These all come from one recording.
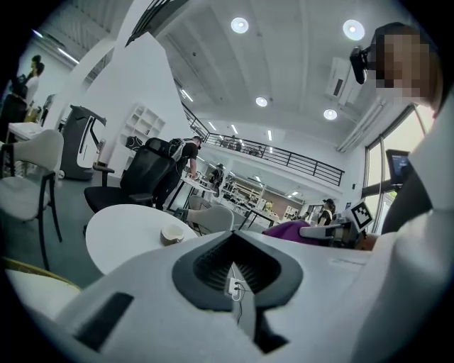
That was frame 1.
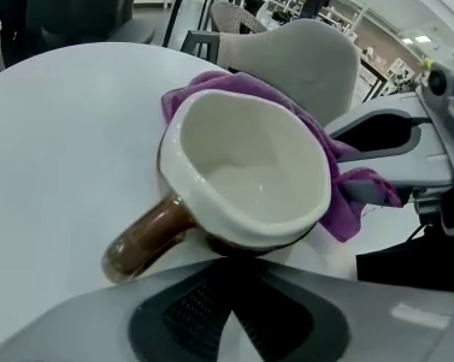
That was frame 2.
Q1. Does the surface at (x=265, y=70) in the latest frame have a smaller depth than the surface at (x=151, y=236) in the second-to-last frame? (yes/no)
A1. No

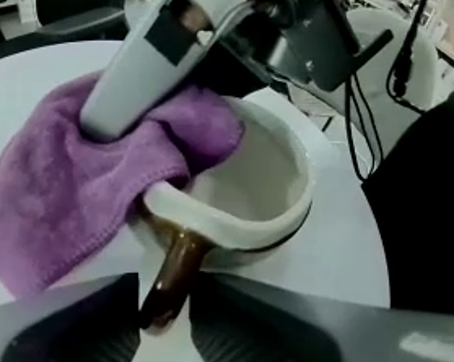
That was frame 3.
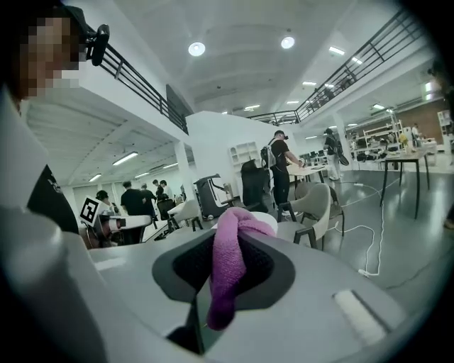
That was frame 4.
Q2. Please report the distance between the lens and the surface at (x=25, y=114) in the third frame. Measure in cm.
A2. 18

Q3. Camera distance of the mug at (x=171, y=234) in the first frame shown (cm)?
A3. 38

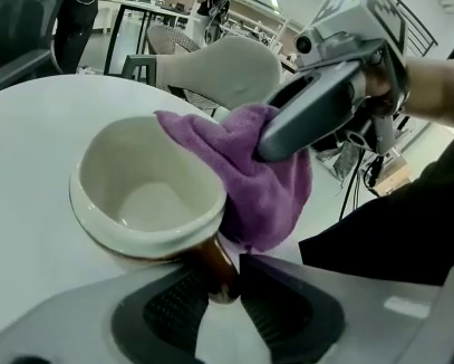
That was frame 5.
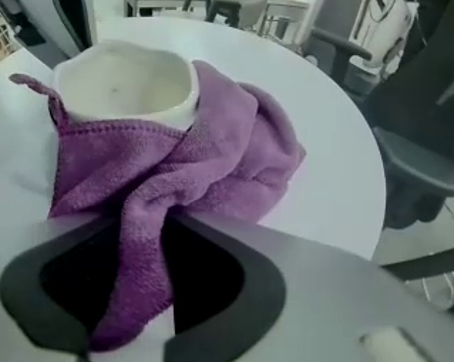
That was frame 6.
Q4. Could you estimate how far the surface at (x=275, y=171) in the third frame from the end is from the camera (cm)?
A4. 184

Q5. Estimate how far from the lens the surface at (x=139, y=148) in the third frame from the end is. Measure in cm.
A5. 325

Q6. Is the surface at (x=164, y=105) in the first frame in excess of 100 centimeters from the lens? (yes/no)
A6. Yes

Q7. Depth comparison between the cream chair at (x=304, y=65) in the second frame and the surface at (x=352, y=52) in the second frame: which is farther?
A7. cream chair at (x=304, y=65) in the second frame

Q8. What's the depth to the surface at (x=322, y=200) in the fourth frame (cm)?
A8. 66

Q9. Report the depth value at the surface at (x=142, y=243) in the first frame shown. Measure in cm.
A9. 31

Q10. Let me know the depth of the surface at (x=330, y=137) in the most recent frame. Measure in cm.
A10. 27

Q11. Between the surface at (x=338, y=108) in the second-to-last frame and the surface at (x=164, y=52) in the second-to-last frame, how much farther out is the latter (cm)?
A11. 60

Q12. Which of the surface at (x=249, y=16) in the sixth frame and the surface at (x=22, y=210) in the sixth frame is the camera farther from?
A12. surface at (x=249, y=16) in the sixth frame

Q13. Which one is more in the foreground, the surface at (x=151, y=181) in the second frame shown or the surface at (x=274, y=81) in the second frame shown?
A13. surface at (x=151, y=181) in the second frame shown

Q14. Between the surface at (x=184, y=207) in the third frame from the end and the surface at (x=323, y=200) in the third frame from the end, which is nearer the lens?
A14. surface at (x=323, y=200) in the third frame from the end

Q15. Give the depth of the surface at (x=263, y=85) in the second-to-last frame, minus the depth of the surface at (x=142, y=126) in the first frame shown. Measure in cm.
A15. -184

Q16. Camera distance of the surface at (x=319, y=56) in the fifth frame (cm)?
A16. 12

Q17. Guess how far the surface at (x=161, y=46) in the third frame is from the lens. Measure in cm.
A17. 10

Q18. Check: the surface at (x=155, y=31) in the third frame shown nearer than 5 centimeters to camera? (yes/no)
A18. No

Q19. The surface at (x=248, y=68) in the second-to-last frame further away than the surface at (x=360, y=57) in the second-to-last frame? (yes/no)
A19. Yes

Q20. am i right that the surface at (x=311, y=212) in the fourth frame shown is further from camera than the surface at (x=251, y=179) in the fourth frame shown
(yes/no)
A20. No

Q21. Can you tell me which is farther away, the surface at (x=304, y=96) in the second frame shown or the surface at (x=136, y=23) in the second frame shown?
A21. surface at (x=304, y=96) in the second frame shown

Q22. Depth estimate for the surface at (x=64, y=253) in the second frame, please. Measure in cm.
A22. 11

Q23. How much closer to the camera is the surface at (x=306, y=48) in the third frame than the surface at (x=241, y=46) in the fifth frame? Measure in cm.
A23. 39

